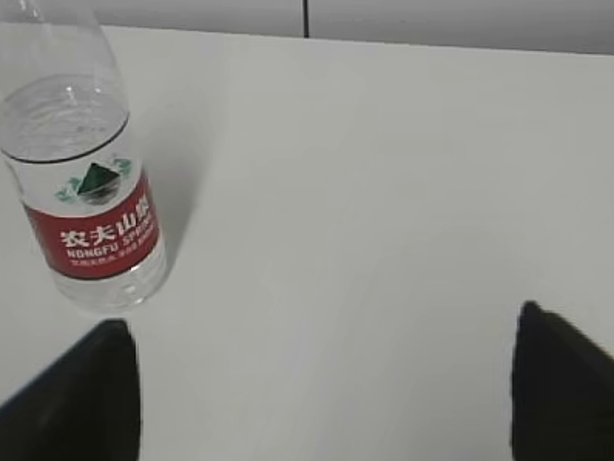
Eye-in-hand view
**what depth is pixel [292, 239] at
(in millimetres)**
about 485 millimetres

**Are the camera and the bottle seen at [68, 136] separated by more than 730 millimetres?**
no

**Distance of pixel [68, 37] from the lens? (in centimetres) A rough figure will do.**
about 33 centimetres

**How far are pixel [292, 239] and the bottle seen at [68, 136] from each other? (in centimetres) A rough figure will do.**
about 17 centimetres

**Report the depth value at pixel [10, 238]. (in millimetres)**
about 491 millimetres

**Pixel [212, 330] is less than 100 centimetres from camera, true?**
yes

